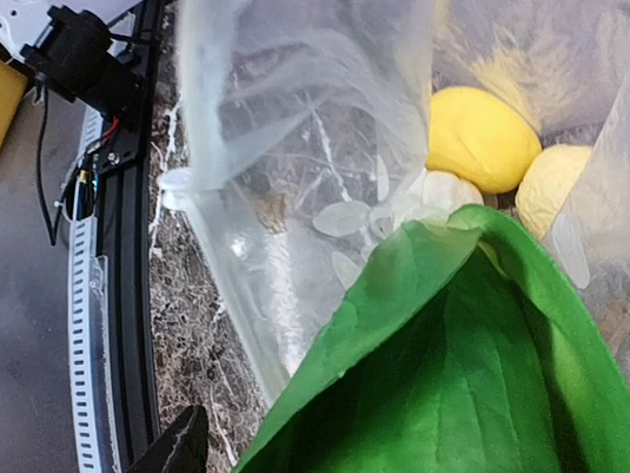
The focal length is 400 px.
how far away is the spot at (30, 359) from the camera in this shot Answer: ~39.1 cm
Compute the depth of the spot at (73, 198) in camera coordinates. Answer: ~42.9 cm
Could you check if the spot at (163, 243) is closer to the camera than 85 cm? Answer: Yes
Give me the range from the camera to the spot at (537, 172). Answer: ~20.7 cm
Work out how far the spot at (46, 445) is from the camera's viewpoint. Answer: ~34.9 cm
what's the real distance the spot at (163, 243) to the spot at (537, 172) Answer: ~31.0 cm
